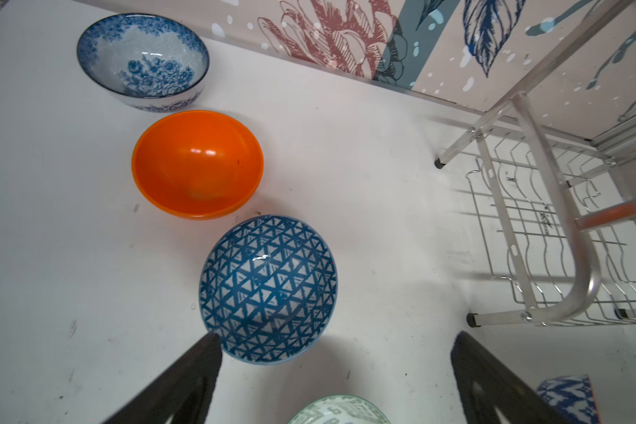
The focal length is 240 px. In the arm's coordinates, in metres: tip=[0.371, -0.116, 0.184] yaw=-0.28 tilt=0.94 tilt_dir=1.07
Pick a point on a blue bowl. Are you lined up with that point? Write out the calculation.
Blue bowl: pixel (269, 283)
Going straight down, the gripper lands at: (288, 336)
Offset right in the image ~ -0.019 m
Offset up in the image ~ 0.045 m
Image right, in the arm's axes = (cos(yaw), sin(yaw)) = (cos(-0.28), sin(-0.28)) = (0.961, -0.276)
Image up, in the arm's axes = (-sin(yaw), cos(yaw)) = (0.276, 0.961)
Move = offset right * image right + offset up * image up = -0.019 * (0.961, -0.276) + 0.045 * (0.276, 0.961) = (-0.006, 0.048) m
New position = tip + move = (0.371, -0.116) + (-0.006, 0.048) = (0.365, -0.068) m
Distance to move = sqrt((-0.006)**2 + 0.048**2) = 0.048 m
Lined up (within 0.02 m)? 0.048 >= 0.02, so no
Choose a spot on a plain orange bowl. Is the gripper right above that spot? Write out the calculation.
Plain orange bowl: pixel (198, 155)
Going straight down, the gripper lands at: (288, 336)
Offset right in the image ~ -0.109 m
Offset up in the image ~ 0.167 m
Image right, in the arm's axes = (cos(yaw), sin(yaw)) = (cos(-0.28), sin(-0.28)) = (0.961, -0.276)
Image up, in the arm's axes = (-sin(yaw), cos(yaw)) = (0.276, 0.961)
Move = offset right * image right + offset up * image up = -0.109 * (0.961, -0.276) + 0.167 * (0.276, 0.961) = (-0.059, 0.191) m
New position = tip + move = (0.371, -0.116) + (-0.059, 0.191) = (0.312, 0.075) m
Distance to move = sqrt((-0.059)**2 + 0.191**2) = 0.200 m
Lined up (within 0.02 m)? 0.200 >= 0.02, so no
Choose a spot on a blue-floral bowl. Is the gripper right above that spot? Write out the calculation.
Blue-floral bowl: pixel (141, 55)
Going straight down, the gripper lands at: (288, 336)
Offset right in the image ~ -0.197 m
Offset up in the image ~ 0.288 m
Image right, in the arm's axes = (cos(yaw), sin(yaw)) = (cos(-0.28), sin(-0.28)) = (0.961, -0.276)
Image up, in the arm's axes = (-sin(yaw), cos(yaw)) = (0.276, 0.961)
Move = offset right * image right + offset up * image up = -0.197 * (0.961, -0.276) + 0.288 * (0.276, 0.961) = (-0.110, 0.331) m
New position = tip + move = (0.371, -0.116) + (-0.110, 0.331) = (0.261, 0.215) m
Distance to move = sqrt((-0.110)**2 + 0.331**2) = 0.349 m
Lined up (within 0.02 m)? 0.349 >= 0.02, so no
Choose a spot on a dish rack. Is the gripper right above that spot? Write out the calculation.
Dish rack: pixel (582, 245)
Going straight down, the gripper lands at: (288, 336)
Offset right in the image ~ 0.231 m
Offset up in the image ~ 0.063 m
Image right, in the arm's axes = (cos(yaw), sin(yaw)) = (cos(-0.28), sin(-0.28)) = (0.961, -0.276)
Image up, in the arm's axes = (-sin(yaw), cos(yaw)) = (0.276, 0.961)
Move = offset right * image right + offset up * image up = 0.231 * (0.961, -0.276) + 0.063 * (0.276, 0.961) = (0.239, -0.003) m
New position = tip + move = (0.371, -0.116) + (0.239, -0.003) = (0.610, -0.119) m
Distance to move = sqrt(0.239**2 + (-0.003)**2) = 0.239 m
Lined up (within 0.02 m)? 0.239 >= 0.02, so no
